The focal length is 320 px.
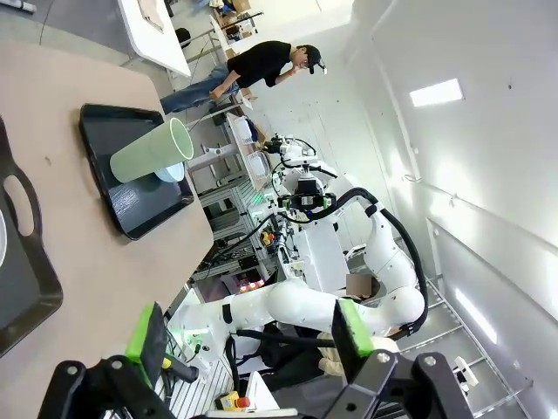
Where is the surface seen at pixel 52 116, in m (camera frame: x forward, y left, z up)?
(0.441, 0.385, 0.175)

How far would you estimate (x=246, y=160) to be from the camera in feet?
7.494

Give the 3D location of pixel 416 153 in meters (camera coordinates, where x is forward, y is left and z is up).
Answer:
(3.633, -1.797, 0.792)

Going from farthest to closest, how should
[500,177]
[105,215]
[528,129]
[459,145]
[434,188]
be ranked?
[434,188], [459,145], [500,177], [528,129], [105,215]

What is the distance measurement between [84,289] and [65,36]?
2.183 metres

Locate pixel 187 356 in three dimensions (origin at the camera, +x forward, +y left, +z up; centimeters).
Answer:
(84.4, 24.9, -41.0)

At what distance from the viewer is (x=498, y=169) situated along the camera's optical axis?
2004 millimetres

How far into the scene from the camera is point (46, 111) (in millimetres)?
425

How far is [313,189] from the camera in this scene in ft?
2.860

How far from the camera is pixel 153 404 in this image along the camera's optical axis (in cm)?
7.6

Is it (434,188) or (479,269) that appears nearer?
(479,269)

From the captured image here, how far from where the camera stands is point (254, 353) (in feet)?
7.348

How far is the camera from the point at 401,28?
2810 millimetres

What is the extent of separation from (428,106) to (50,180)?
3403 mm

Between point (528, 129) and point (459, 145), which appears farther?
point (459, 145)

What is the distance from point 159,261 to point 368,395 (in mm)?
658

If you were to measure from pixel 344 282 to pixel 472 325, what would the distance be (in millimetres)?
1893

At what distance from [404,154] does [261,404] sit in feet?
12.944

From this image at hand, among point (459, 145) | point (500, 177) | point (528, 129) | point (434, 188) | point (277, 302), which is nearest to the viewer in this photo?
point (277, 302)

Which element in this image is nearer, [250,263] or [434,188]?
[250,263]

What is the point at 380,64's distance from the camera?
381.4 cm

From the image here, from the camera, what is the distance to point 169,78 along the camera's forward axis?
3646 mm

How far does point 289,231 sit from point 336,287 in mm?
614
